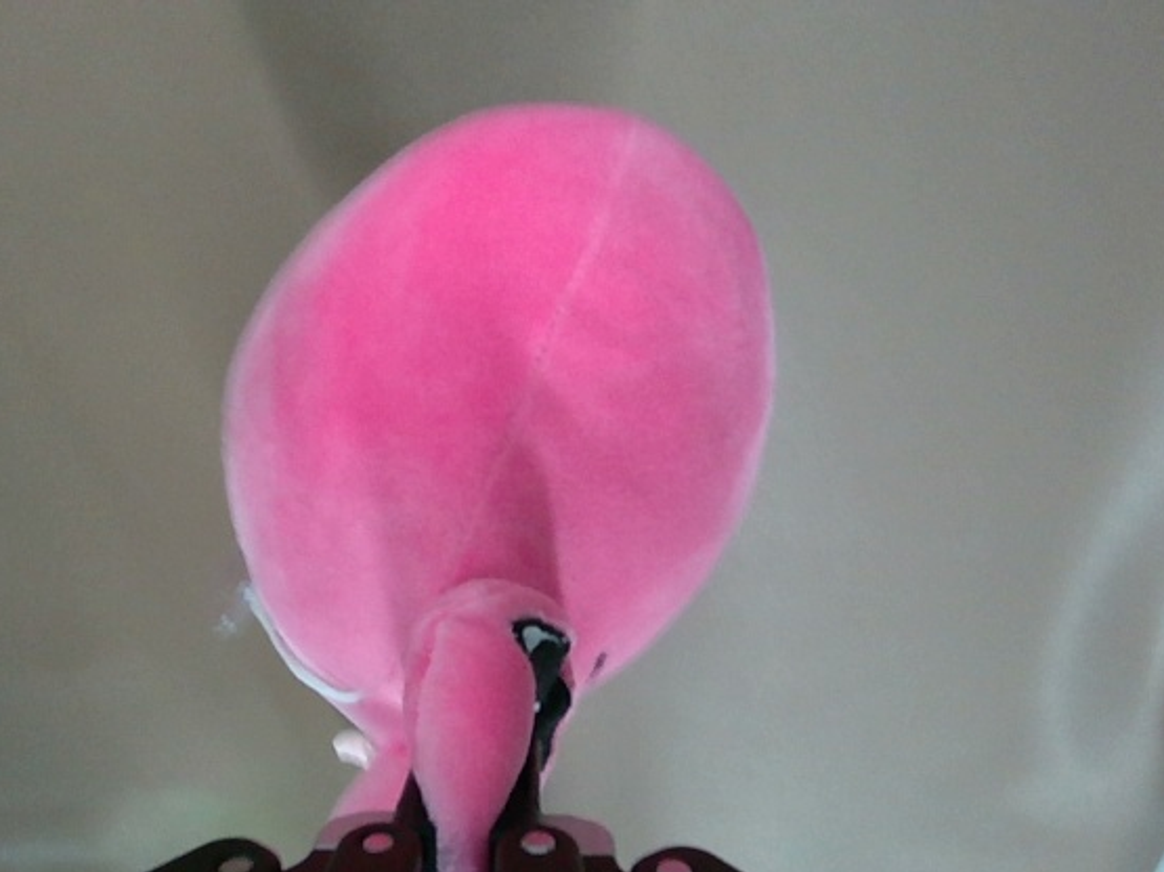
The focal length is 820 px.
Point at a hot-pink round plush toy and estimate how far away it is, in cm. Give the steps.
Pixel: (502, 378)
Edge pixels: (234, 365), (674, 618)
Size in the image = √((674 - 234)² + (618 - 365)²) = 508 px
Actual size ≈ 11.6 cm
Depth = focal length · actual size / size in the image = 820 · 11.6 / 508 = 18.7 cm
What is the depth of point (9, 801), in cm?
80.0
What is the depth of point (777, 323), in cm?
43.1
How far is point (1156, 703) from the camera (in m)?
0.574
